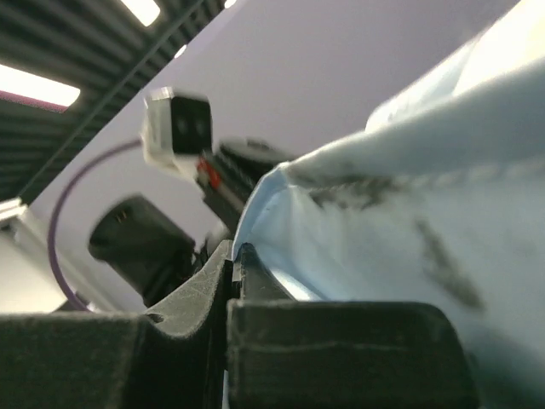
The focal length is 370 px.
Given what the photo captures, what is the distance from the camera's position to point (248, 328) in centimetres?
3.2

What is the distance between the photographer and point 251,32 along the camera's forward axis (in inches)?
26.74

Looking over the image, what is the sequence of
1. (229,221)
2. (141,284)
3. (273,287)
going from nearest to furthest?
(273,287), (229,221), (141,284)

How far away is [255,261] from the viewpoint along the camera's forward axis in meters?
0.113

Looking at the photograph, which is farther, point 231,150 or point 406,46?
point 406,46

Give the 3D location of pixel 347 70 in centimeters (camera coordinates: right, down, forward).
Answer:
(13.2, -23.9, 66.3)

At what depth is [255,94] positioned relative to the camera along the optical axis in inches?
27.40

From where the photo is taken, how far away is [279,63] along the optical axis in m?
0.679

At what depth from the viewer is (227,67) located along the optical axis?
69.8cm

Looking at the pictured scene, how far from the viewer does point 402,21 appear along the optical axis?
25.13 inches

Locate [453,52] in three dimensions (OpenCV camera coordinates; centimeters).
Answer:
(30.5, -25.7, 63.6)

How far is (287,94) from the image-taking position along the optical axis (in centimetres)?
68.6

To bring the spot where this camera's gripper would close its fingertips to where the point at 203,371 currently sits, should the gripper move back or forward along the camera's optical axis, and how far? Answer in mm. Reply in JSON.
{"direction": "back", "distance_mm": 95}

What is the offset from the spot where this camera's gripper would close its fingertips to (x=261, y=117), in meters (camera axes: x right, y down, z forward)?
(-0.007, -0.184, 0.552)

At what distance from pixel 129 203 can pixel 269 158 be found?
0.117m

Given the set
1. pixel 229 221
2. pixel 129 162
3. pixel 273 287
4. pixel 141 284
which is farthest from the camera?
pixel 129 162

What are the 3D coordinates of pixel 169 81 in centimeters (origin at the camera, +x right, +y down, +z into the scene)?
(-20.5, -24.5, 72.2)

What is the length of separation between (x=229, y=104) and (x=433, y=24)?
37.9cm

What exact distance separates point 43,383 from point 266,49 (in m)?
0.717

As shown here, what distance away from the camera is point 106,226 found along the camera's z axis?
266 mm

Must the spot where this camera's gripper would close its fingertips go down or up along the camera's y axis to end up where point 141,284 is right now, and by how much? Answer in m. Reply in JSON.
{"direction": "down", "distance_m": 0.040}

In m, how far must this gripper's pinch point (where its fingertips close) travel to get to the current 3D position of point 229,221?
0.073

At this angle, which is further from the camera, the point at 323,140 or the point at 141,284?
the point at 323,140

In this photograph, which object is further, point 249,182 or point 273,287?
point 249,182

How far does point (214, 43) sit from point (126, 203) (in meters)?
0.519

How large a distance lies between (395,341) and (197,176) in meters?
0.208

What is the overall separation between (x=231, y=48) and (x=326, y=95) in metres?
0.200
